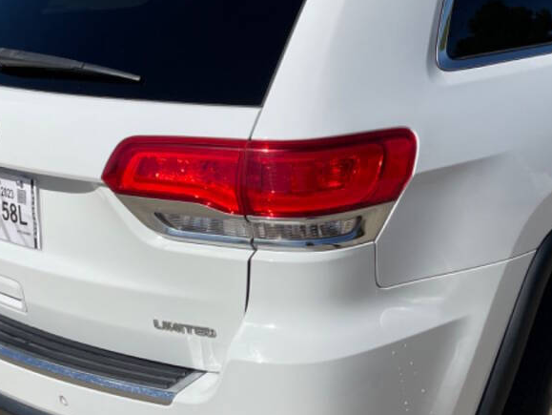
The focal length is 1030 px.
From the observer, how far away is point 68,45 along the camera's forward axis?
2.41 m

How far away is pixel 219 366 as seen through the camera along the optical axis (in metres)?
2.12

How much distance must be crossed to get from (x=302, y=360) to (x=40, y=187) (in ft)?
2.41

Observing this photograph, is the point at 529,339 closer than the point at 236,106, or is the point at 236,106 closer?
the point at 236,106

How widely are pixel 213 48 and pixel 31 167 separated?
0.48 m

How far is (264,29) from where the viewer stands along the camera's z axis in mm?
2137

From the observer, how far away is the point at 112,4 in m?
2.44

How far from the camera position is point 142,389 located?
7.30 feet

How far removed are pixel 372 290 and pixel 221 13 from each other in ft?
2.20

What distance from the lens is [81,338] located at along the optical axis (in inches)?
93.6

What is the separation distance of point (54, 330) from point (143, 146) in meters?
0.57

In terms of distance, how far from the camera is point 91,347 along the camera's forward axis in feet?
7.78

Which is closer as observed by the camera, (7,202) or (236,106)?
(236,106)

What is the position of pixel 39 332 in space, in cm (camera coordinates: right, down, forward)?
(-54, 29, 249)

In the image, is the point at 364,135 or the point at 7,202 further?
the point at 7,202

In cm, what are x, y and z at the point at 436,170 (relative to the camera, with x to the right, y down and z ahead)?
(33, -8, 211)

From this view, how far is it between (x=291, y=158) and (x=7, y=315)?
960mm

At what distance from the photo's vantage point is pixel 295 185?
1988 mm

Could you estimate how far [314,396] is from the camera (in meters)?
2.03

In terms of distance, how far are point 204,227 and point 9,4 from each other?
97 cm

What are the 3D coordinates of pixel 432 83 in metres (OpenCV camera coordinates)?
(0.33, -0.27, 2.18)
